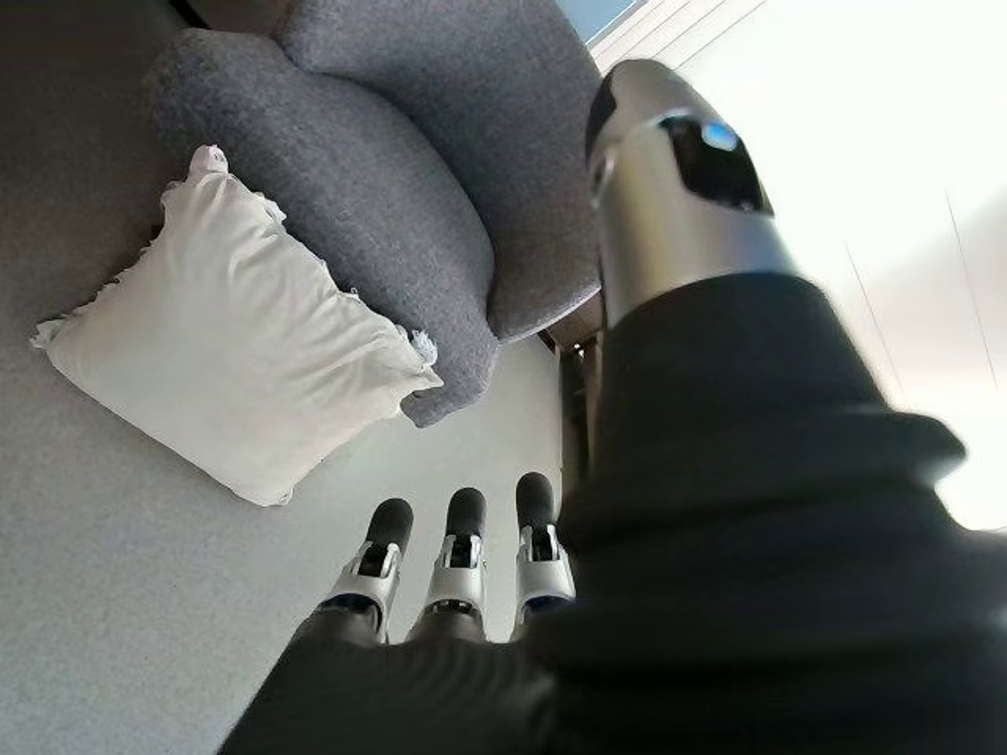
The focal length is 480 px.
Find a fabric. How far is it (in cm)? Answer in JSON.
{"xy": [225, 345], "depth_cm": 61.8}
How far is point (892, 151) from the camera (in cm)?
178.1
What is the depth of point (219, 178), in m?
0.59
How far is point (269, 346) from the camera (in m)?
0.63
